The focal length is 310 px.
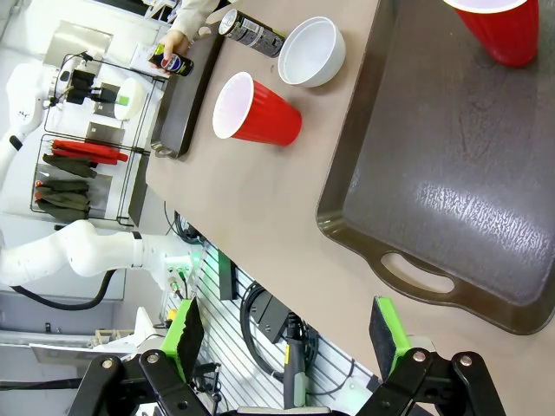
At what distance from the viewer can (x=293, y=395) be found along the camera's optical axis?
0.546m

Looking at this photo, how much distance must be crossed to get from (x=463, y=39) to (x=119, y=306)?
5.077 metres

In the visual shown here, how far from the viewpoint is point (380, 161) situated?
352mm

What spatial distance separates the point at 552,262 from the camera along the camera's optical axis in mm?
198

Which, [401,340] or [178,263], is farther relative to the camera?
[178,263]

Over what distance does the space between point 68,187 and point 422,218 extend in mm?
4060

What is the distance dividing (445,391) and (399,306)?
0.247m

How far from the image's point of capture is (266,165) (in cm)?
51.6

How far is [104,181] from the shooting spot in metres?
3.566

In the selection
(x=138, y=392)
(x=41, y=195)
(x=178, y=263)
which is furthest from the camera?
(x=41, y=195)

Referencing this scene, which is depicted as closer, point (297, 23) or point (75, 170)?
point (297, 23)

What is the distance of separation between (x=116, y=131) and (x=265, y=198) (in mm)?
3654

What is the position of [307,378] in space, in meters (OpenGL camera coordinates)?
(0.050, -0.319, -0.558)

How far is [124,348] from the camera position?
0.950 metres

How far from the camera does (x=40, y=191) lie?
2.989m

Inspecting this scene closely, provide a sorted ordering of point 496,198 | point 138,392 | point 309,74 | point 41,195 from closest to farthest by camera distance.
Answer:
point 138,392, point 496,198, point 309,74, point 41,195

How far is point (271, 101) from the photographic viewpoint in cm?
40.9

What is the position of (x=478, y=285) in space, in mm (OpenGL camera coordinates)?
(184, -66, -251)

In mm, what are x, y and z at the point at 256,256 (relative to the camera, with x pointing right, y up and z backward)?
(-42, -69, -511)

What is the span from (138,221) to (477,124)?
13.671 feet

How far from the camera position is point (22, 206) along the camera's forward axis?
2953 mm

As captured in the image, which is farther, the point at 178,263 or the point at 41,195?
the point at 41,195

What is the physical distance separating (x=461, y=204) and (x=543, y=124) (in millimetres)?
117
